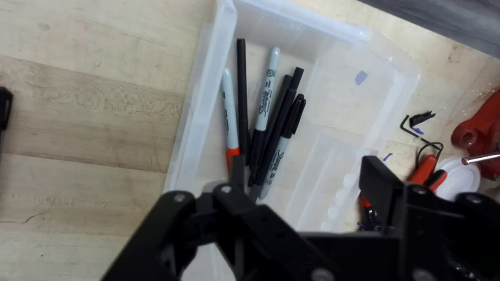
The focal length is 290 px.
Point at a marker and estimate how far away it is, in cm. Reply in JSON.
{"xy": [299, 104], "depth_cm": 30.7}
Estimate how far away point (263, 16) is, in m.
0.25
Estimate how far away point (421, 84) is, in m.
0.35
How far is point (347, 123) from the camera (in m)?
0.35
